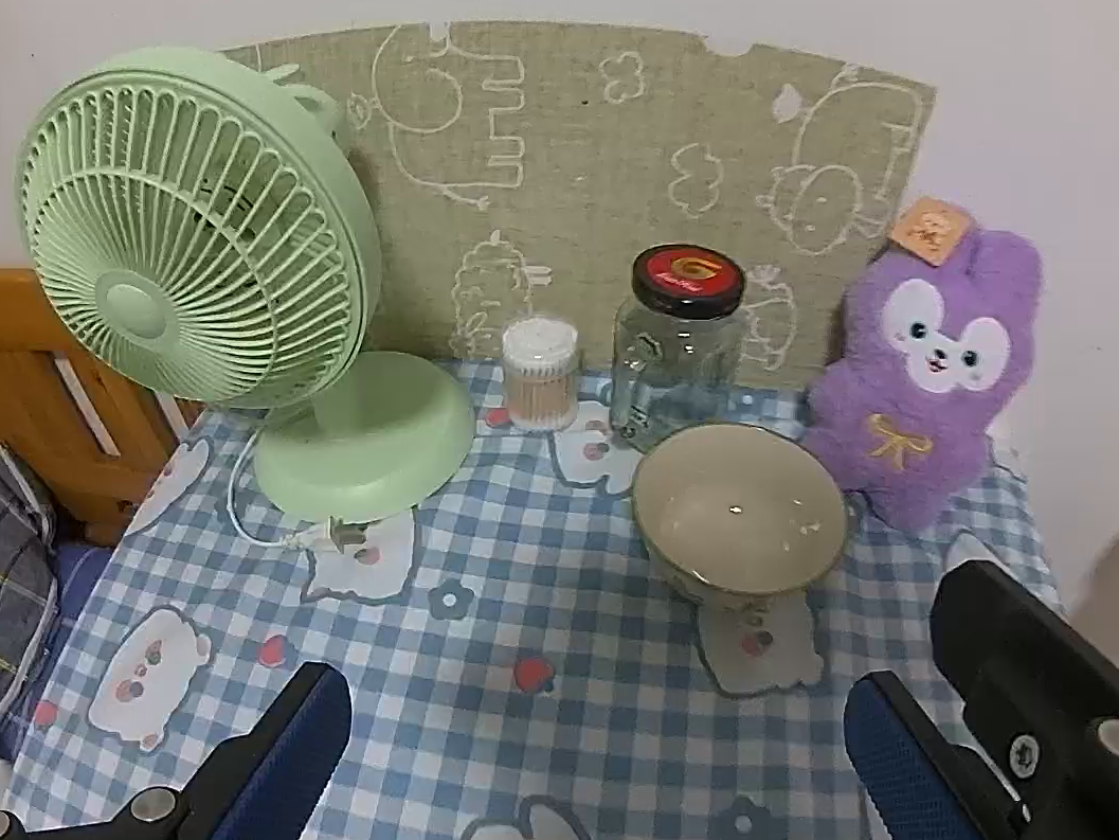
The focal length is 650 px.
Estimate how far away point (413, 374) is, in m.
0.490
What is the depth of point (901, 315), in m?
0.375
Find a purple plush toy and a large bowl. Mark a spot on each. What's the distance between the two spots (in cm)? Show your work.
Purple plush toy: at (936, 339), depth ≈ 36.5 cm
Large bowl: at (742, 520), depth ≈ 39.8 cm
Offset in the image plane ≈ 16.9 cm
Depth offset = 39.8 - 36.5 = 3.3 cm
Total distance = sqrt(offset in the image plane^2 + depth offset^2) = sqrt(16.9^2 + 3.3^2) = 17.2 cm
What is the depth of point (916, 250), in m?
0.363
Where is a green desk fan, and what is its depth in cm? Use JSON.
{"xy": [201, 238], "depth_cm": 21.0}
